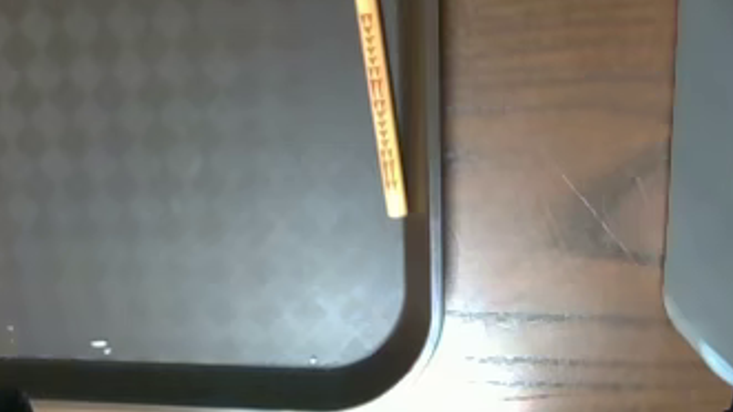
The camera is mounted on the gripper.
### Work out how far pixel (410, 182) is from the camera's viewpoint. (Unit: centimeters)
Somewhere near 26.2 centimeters.

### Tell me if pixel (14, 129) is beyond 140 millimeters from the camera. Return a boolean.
true

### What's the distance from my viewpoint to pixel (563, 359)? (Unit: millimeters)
Somewhere near 275 millimeters.

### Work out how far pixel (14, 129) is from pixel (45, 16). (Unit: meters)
That's roughly 0.047 meters.

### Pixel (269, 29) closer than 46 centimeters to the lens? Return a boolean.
true

